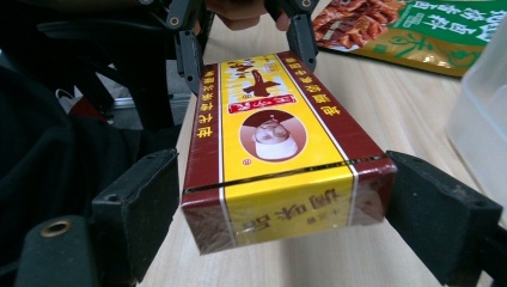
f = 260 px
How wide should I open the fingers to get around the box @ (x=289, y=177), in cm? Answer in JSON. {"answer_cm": 6.3}
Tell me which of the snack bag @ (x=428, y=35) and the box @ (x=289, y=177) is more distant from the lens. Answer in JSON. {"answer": "snack bag"}
